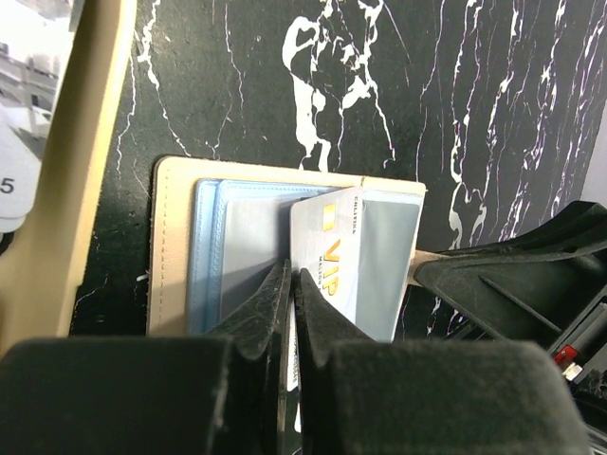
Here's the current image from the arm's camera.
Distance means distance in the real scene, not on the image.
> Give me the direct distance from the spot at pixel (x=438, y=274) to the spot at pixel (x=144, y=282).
Around 158 millimetres, point to point.
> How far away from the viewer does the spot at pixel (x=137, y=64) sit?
That's 104 millimetres.
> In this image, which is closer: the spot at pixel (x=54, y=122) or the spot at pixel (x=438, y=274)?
The spot at pixel (x=54, y=122) is in front.
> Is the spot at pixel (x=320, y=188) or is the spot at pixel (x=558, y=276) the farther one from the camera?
I'd go with the spot at pixel (x=558, y=276).
